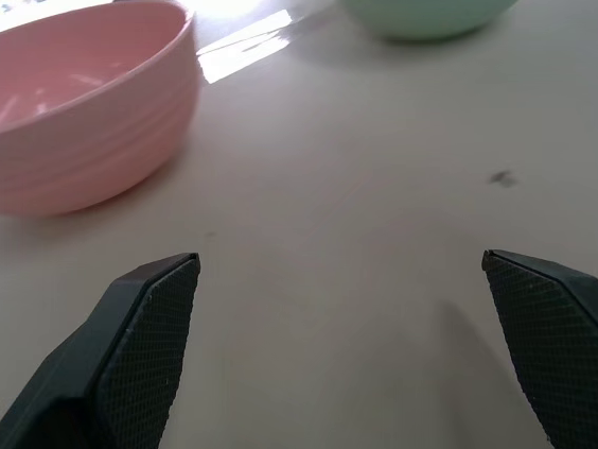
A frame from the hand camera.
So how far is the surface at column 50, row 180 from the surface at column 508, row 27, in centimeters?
22.6 cm
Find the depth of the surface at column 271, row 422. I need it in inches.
3.7 in
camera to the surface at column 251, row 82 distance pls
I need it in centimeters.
23.9 cm
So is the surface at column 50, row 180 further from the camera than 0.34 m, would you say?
nope
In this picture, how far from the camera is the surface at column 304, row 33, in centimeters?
27.5 cm
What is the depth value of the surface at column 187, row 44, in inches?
6.3 in
